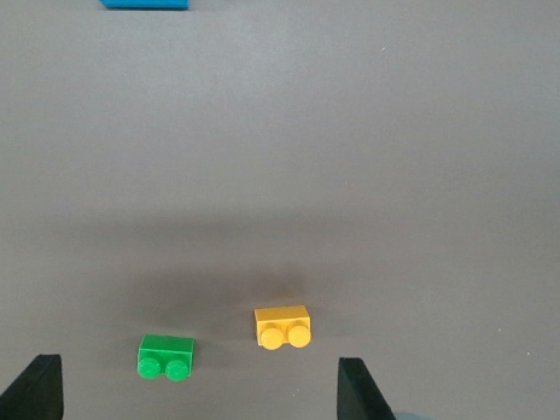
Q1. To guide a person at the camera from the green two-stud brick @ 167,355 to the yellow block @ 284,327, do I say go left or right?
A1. right

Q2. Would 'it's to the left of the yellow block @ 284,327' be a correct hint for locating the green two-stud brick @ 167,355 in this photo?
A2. yes

